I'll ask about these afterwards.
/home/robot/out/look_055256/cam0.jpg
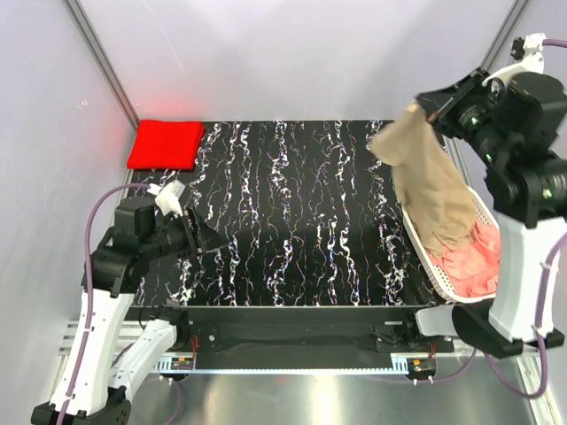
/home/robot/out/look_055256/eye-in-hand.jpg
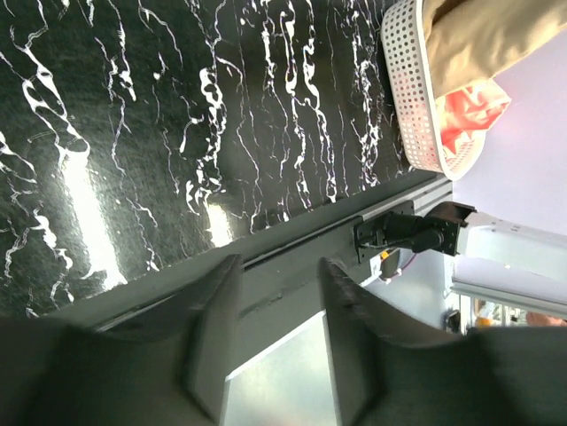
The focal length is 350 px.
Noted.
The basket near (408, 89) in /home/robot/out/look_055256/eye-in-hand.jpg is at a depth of 60.0 cm.
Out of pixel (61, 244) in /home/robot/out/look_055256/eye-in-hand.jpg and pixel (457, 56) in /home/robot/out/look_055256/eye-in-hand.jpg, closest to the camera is pixel (61, 244) in /home/robot/out/look_055256/eye-in-hand.jpg.
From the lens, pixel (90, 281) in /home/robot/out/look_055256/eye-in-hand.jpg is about 32.4 cm away.
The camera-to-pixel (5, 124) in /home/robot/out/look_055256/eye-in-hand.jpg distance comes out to 27.2 cm.
